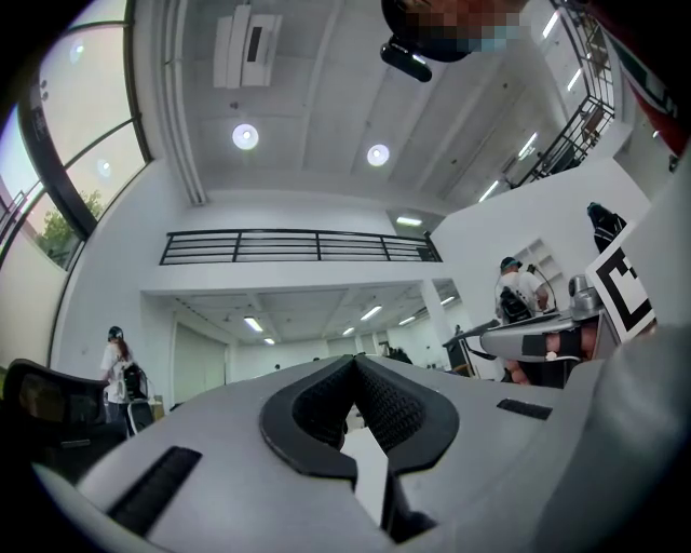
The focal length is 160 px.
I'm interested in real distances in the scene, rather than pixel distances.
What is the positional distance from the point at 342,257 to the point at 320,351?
194.64 inches

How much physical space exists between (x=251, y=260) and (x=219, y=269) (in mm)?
575

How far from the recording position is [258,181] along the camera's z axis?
10.793 feet

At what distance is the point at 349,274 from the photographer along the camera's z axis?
2.698m

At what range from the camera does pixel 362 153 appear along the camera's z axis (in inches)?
154.53

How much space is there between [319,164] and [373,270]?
3.427 meters

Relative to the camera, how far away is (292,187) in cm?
351.0

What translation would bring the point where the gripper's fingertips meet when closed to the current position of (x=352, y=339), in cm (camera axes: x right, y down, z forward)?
(8.4, 292.8, 706.5)

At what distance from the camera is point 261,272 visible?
7.401 feet

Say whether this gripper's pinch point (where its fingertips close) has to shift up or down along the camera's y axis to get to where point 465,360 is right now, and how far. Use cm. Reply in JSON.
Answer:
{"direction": "down", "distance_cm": 115.5}

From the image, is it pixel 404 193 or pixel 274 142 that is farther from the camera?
pixel 404 193

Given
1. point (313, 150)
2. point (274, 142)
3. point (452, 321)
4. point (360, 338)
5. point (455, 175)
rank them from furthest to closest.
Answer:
point (360, 338) → point (452, 321) → point (455, 175) → point (313, 150) → point (274, 142)

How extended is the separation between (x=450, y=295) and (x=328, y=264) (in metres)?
4.646

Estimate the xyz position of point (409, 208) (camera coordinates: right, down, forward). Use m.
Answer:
(1.824, -2.038, 4.657)

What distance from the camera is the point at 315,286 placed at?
2.494 metres

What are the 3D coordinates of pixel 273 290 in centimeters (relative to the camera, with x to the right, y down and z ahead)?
(-115.8, 22.7, 231.2)

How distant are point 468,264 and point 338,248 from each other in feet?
9.133

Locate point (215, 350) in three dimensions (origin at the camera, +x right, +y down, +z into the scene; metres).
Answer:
(-4.297, 2.409, 4.026)

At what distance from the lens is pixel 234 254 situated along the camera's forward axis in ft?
7.899

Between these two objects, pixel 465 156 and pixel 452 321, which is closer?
pixel 465 156

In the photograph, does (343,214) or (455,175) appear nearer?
(343,214)

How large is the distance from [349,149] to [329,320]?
4.943 meters

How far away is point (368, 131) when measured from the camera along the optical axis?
132.72 inches

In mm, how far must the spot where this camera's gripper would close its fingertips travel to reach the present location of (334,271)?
2542

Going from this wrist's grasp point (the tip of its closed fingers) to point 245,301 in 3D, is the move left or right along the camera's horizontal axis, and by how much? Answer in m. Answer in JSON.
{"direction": "left", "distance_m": 2.133}

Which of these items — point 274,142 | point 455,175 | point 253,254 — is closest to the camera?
point 253,254

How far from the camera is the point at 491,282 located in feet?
8.463
